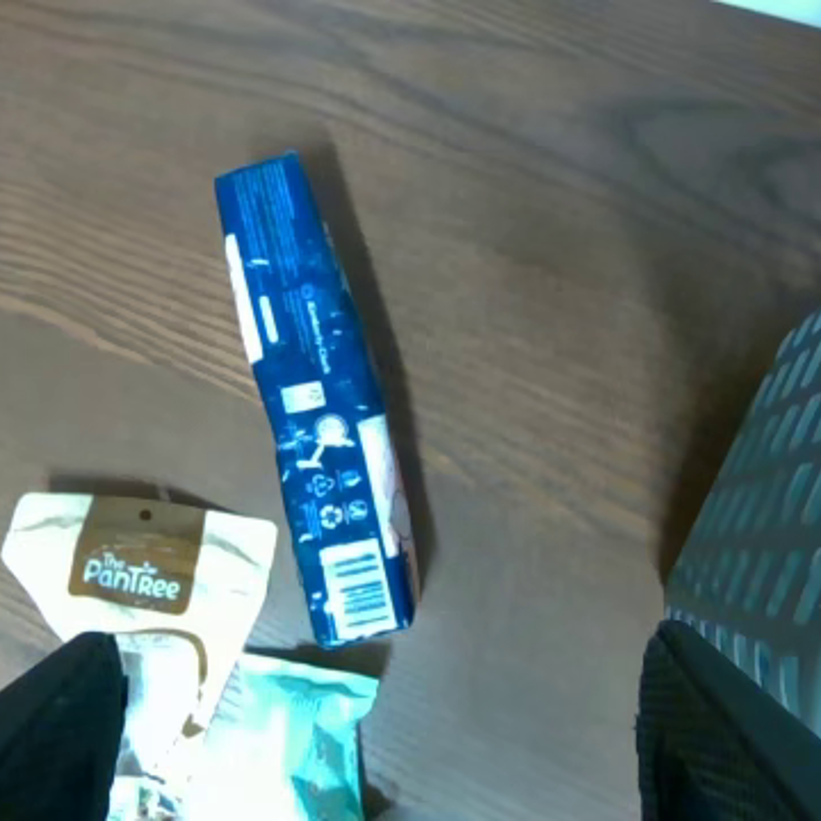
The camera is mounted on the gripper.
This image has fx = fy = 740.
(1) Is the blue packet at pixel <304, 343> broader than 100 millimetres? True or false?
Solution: False.
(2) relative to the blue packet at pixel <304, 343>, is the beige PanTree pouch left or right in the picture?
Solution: left
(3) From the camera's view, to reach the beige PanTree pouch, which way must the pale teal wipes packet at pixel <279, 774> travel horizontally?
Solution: left
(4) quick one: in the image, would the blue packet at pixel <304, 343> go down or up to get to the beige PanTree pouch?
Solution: down
